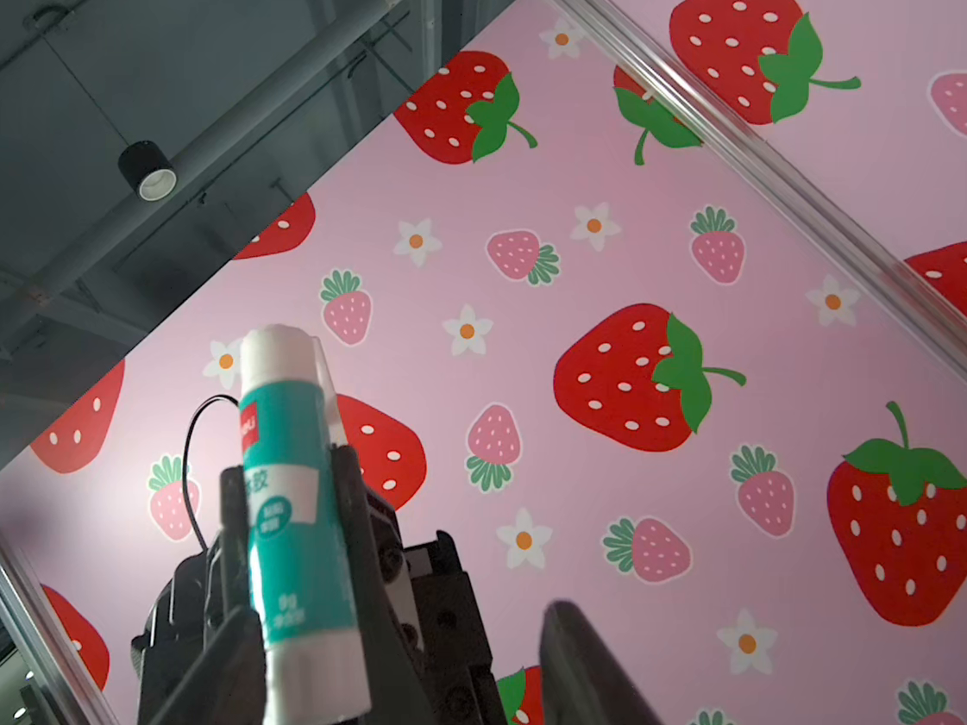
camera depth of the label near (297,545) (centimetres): 10.7
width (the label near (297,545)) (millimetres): 17
